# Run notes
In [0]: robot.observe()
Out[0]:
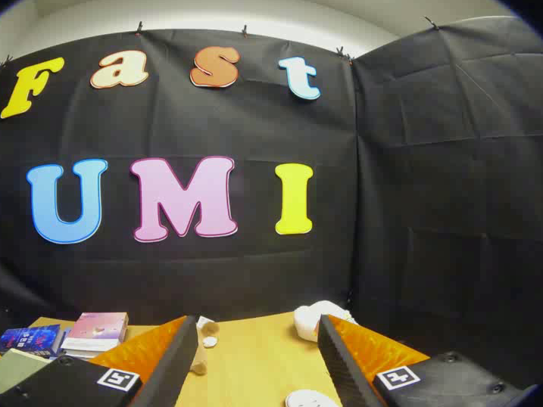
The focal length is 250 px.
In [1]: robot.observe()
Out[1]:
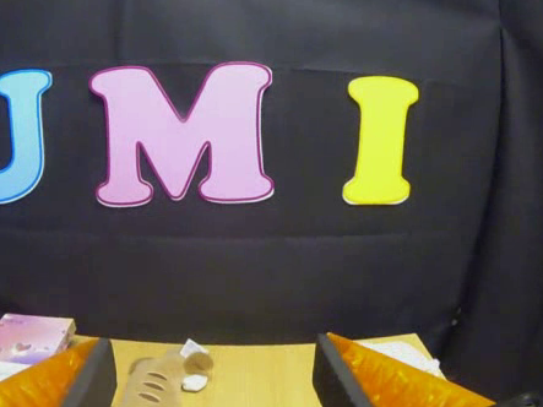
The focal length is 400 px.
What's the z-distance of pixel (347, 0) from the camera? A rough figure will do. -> Roughly 74 cm
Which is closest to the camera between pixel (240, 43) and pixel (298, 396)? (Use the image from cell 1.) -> Pixel (298, 396)
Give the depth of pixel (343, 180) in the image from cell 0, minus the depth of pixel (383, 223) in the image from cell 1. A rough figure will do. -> 17 cm
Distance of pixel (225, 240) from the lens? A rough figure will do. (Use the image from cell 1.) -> Roughly 83 cm
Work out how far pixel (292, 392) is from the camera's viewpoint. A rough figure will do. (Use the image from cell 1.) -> Roughly 64 cm
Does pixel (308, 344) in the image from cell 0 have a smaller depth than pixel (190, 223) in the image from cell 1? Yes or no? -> Yes
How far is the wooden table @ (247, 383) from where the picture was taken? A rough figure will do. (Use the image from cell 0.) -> Roughly 41 cm
